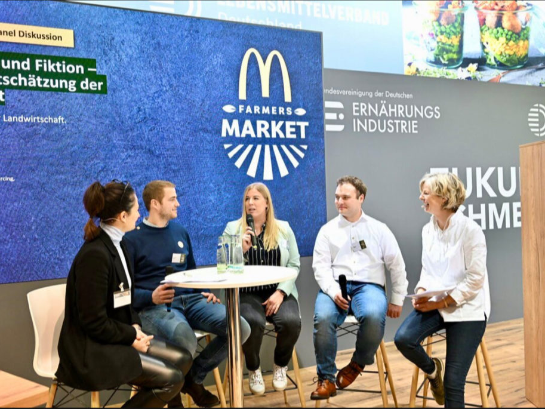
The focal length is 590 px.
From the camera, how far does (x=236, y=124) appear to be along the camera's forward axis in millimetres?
4110

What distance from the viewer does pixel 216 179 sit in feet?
13.1

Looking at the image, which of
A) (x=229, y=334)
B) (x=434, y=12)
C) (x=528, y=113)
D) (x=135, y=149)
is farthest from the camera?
(x=434, y=12)

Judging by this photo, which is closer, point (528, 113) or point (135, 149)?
point (135, 149)

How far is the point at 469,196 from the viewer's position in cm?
558

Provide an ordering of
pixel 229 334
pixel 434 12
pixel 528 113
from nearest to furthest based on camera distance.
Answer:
pixel 229 334 → pixel 528 113 → pixel 434 12

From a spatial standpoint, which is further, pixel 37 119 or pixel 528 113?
pixel 528 113

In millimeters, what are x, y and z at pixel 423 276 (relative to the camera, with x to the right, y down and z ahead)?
(876, 416, 3456)

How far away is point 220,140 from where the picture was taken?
159 inches

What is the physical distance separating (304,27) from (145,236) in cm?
397

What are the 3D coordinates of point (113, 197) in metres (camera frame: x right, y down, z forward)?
(-0.73, -0.03, 2.70)

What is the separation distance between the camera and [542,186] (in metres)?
3.41

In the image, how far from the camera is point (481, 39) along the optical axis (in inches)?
316

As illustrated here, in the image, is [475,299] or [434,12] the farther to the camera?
[434,12]

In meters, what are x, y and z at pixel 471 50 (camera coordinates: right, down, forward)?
(2.67, -2.06, 7.97)

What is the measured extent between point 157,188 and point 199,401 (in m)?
1.25

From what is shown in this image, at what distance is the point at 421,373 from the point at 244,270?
1776mm

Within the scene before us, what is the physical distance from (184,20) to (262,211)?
4.52 feet

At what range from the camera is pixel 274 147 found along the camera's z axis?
4.24 metres

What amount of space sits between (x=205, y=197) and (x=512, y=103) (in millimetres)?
3574

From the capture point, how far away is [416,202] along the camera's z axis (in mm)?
5330

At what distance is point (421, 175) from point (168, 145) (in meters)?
2.54

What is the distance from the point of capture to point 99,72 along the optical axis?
11.9 ft
